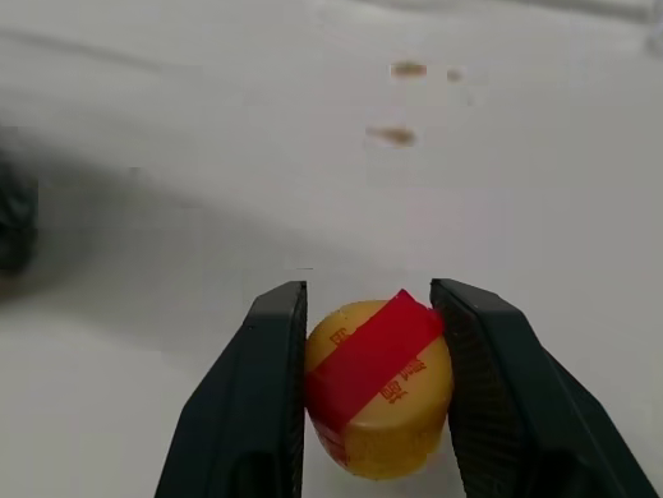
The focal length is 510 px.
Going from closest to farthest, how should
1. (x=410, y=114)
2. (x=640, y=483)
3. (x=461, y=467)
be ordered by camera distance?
1. (x=640, y=483)
2. (x=461, y=467)
3. (x=410, y=114)

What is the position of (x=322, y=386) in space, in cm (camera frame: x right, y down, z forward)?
(-0.2, 2.2, 8.2)

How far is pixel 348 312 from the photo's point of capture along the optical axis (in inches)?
3.54

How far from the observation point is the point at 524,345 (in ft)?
0.237

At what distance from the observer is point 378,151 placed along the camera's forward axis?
20.0 centimetres

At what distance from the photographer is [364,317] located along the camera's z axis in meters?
0.089

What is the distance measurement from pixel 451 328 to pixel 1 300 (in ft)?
0.464

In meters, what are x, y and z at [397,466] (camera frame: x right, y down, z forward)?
(0.011, 0.037, 0.085)

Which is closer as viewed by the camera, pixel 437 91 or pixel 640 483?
pixel 640 483

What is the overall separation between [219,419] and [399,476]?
4.0 cm

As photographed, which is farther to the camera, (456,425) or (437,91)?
(437,91)

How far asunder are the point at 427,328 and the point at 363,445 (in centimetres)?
2.2

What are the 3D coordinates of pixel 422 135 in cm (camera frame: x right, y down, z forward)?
(3.7, -4.6, 20.6)

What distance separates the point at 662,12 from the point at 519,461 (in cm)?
27.9

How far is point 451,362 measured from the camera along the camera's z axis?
0.086 meters

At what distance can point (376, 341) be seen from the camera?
0.281 ft

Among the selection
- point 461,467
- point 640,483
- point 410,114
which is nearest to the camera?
point 640,483

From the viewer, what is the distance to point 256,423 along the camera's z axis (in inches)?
2.46

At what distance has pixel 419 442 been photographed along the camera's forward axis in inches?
3.25

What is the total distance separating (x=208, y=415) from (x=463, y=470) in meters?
0.043

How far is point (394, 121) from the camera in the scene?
0.694 ft
